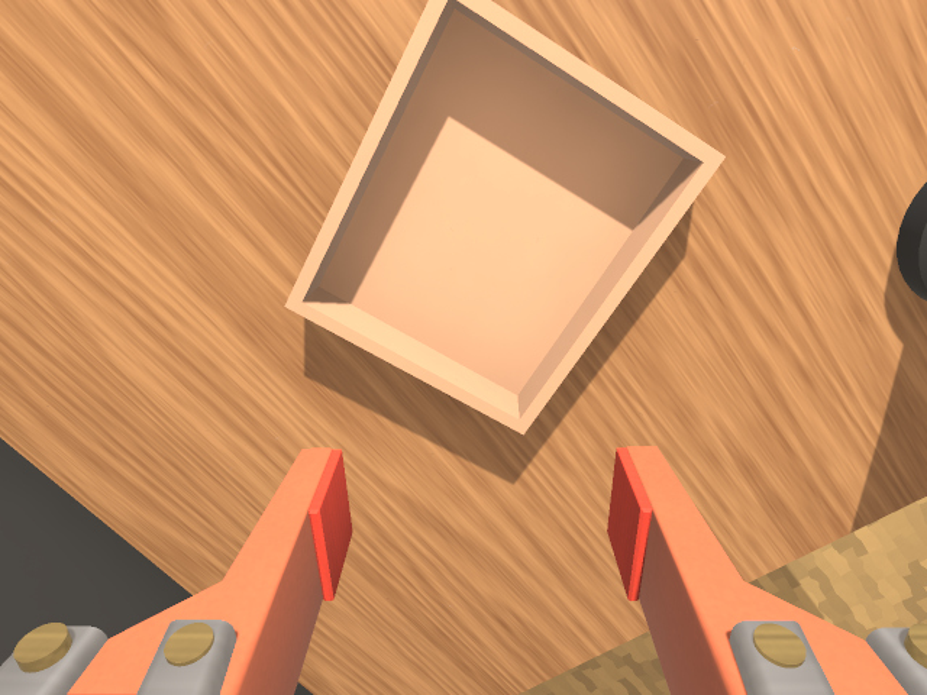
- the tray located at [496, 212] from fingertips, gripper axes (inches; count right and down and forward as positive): (+0.4, -0.1, +9.0)
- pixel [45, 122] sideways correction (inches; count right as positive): -9.1
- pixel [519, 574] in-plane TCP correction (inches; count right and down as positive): (+1.3, +9.9)
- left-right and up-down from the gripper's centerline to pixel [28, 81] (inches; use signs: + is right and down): (-9.2, -2.7)
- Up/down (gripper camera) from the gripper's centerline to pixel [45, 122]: up
